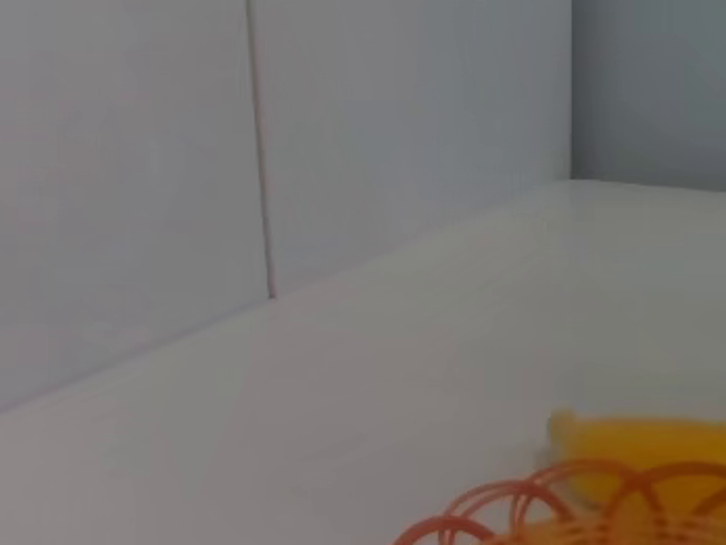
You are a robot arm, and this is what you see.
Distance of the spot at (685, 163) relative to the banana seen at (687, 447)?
61.4 centimeters or so.

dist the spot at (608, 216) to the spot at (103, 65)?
I get 43.8 centimeters.

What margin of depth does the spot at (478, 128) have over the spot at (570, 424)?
Around 44.3 centimeters deeper.

